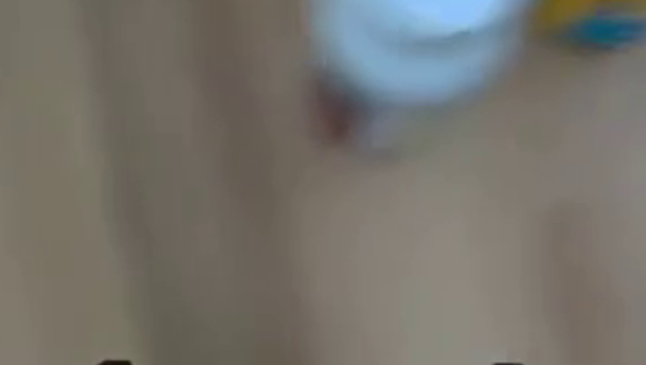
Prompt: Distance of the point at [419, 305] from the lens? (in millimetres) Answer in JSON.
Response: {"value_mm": 329}

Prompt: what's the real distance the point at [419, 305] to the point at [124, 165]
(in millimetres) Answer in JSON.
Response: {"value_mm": 148}

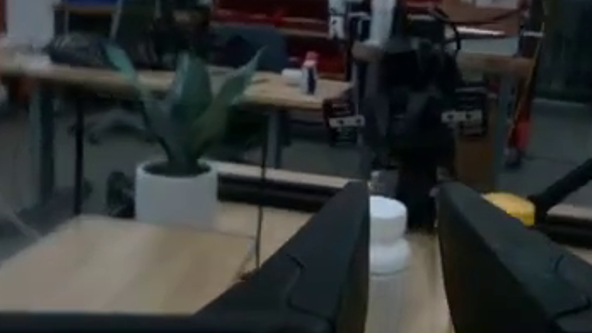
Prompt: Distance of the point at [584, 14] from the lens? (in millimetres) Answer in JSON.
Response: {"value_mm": 4261}

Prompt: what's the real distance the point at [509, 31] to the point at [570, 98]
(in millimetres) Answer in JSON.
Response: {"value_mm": 2083}

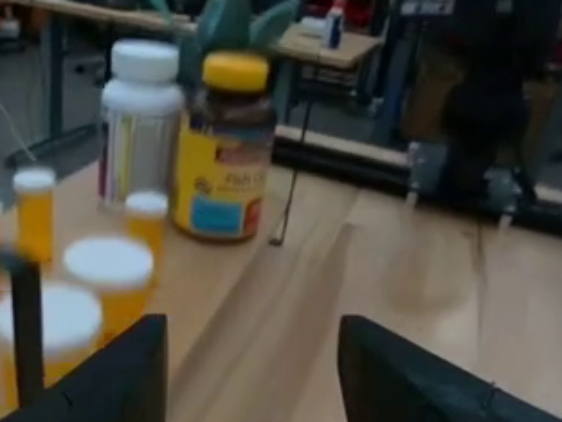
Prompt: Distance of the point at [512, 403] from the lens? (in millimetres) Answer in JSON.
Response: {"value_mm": 75}

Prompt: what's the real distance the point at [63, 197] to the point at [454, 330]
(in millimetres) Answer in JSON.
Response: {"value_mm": 346}

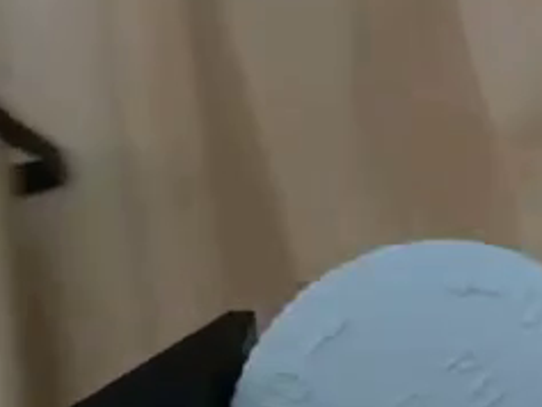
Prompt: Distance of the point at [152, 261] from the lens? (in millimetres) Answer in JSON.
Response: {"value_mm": 239}

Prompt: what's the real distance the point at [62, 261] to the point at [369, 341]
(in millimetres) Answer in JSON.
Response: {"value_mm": 181}

